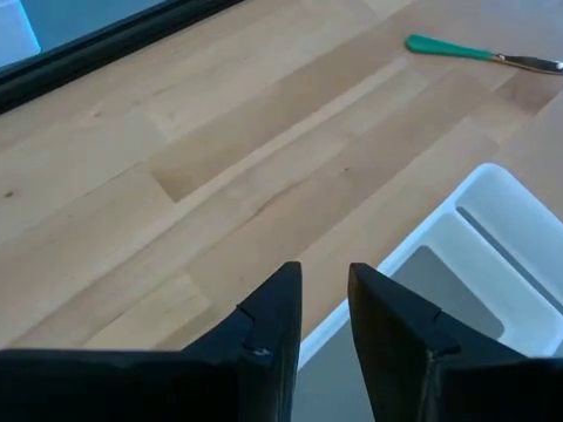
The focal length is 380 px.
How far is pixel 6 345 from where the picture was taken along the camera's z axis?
0.811ft

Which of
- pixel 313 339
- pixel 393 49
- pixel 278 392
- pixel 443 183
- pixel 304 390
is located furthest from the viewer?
pixel 393 49

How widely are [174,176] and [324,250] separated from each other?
0.449 ft

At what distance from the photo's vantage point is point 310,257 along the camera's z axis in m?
0.30

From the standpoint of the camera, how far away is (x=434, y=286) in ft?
1.01

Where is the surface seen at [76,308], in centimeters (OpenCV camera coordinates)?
(-14.4, 6.9, 26.2)

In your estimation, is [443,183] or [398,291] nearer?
[398,291]

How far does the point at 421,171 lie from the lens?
0.35 m

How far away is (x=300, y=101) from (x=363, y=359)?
0.30 m

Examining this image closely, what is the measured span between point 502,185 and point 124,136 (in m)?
0.32

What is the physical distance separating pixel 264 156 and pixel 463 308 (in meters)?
0.21

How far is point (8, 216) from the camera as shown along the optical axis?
27.8 cm

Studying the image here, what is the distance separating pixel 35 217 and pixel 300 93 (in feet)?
0.82

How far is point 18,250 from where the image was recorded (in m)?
0.27

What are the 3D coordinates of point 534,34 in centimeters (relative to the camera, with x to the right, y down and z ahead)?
(30.4, -21.3, 45.8)

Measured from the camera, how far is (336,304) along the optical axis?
294 mm

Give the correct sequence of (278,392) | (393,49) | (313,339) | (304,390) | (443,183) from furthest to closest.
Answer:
(393,49) > (443,183) > (304,390) > (313,339) > (278,392)

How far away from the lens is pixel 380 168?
34.8 cm

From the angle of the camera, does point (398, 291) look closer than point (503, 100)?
Yes

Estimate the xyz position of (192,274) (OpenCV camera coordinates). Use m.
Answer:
(-0.067, 0.048, 0.285)

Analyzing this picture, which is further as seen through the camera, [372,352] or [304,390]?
[304,390]

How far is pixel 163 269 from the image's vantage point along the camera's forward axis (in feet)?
0.93

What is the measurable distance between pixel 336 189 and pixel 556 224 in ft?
0.58
